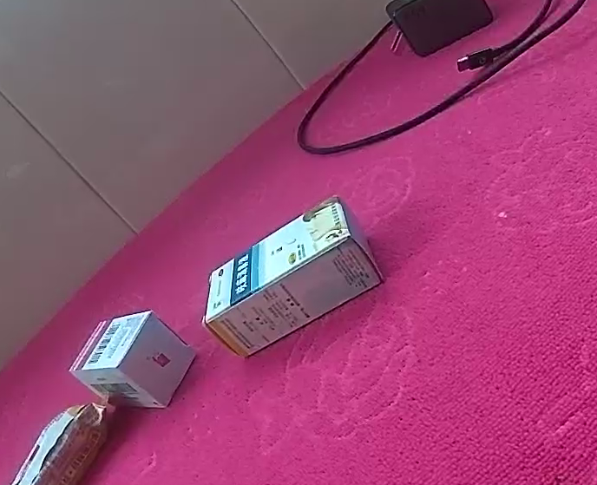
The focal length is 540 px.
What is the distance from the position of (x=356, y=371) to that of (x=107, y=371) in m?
0.113

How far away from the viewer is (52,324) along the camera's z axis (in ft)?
1.429

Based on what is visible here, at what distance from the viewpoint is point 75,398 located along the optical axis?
29.3 centimetres

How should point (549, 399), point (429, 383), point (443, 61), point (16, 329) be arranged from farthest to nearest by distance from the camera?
point (16, 329) > point (443, 61) > point (429, 383) > point (549, 399)

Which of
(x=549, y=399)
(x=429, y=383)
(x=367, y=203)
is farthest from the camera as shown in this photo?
(x=367, y=203)

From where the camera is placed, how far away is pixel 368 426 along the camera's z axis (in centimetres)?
15.2

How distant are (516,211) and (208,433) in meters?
0.145

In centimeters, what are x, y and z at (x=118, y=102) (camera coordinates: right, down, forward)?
(-14.7, -12.3, 42.5)

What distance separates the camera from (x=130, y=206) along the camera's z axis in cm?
45.2

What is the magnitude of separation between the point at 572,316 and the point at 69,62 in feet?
1.350

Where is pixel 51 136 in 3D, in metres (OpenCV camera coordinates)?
(-0.203, -0.098, 0.413)

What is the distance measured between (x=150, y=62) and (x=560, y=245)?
0.368 m

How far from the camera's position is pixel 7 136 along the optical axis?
1.312ft

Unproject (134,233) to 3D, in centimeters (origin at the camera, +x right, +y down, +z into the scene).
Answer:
(-14.3, -1.1, 46.0)

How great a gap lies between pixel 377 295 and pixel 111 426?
14.8cm

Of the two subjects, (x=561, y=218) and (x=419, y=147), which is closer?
(x=561, y=218)

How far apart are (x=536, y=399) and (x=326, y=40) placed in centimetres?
41.0

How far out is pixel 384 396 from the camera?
158mm

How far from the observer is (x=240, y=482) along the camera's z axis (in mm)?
164

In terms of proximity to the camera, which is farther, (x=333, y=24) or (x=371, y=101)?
(x=333, y=24)

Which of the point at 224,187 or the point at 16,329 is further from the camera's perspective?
the point at 16,329

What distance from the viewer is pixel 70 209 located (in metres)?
0.435

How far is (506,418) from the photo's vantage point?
0.415 feet
